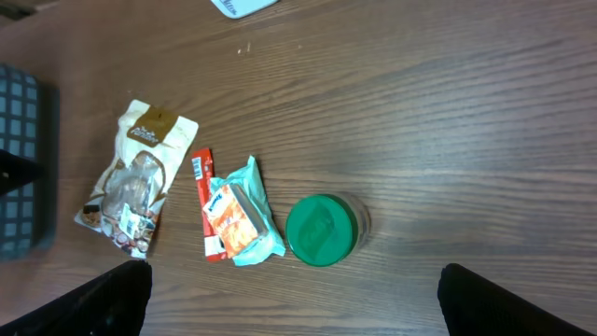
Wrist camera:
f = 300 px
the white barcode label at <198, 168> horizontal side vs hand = left
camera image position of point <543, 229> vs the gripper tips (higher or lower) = higher
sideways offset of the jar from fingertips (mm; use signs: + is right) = +29
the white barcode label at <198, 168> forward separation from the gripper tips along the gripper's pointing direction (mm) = 322
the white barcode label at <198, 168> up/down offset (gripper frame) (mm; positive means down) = +112
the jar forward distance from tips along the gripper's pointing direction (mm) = 155
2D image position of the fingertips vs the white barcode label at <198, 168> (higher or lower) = lower
